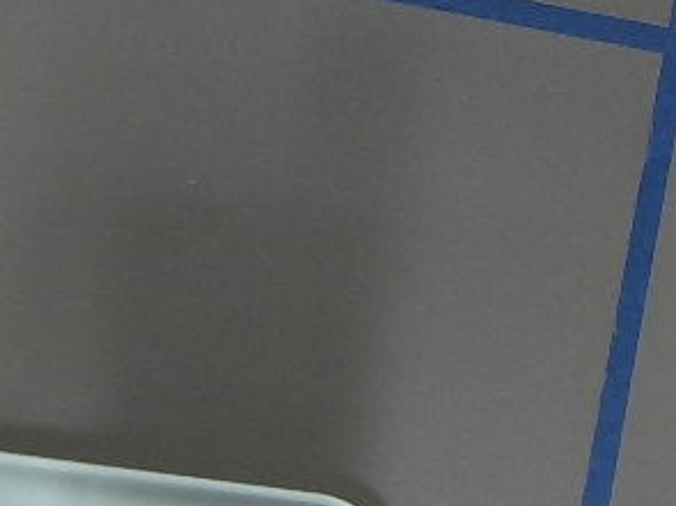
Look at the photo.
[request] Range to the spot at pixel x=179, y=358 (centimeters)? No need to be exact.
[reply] The spot at pixel x=179, y=358 sits about 40 centimeters away.
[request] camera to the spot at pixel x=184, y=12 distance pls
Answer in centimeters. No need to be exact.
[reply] Roughly 40 centimeters.
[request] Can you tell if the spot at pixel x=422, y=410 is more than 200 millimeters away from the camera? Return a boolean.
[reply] true
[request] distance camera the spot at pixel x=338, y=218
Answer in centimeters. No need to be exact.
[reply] I'd estimate 39 centimeters.
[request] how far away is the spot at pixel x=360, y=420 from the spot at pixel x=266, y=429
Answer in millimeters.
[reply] Just about 34 millimeters.
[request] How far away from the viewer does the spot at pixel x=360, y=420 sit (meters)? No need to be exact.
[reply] Roughly 0.39 meters from the viewpoint.
